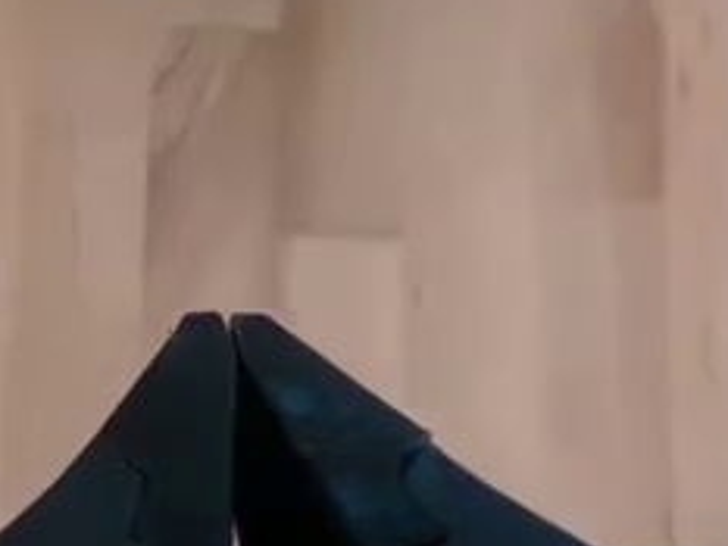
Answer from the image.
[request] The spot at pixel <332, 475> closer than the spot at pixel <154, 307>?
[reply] yep
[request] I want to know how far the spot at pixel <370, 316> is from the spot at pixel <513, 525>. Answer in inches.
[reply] 12.0
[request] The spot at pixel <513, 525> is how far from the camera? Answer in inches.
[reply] 2.7
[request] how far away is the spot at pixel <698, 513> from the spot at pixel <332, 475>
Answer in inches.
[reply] 13.4
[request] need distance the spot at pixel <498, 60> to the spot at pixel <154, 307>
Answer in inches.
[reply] 6.2
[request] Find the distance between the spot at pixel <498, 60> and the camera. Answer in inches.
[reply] 15.5
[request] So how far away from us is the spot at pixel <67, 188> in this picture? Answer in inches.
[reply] 14.1
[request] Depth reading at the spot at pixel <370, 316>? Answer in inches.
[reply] 14.7
